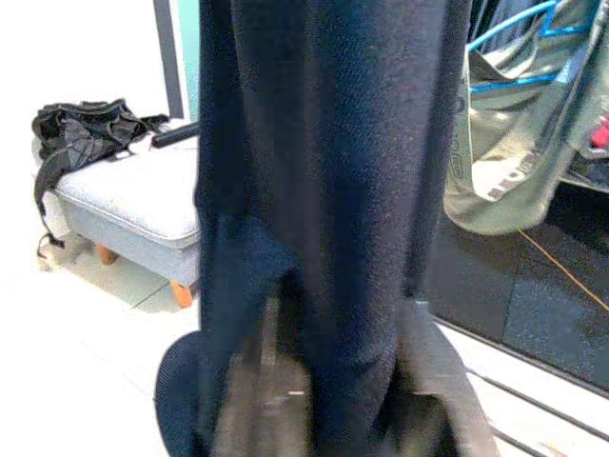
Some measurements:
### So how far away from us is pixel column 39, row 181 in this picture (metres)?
0.931 metres

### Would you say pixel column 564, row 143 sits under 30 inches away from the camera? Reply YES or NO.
YES

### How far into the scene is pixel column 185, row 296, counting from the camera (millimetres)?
1020 millimetres

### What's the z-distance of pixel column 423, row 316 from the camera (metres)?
0.079 metres

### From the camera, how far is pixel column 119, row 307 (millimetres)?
1035 millimetres

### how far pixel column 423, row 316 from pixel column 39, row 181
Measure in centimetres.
108.8 centimetres

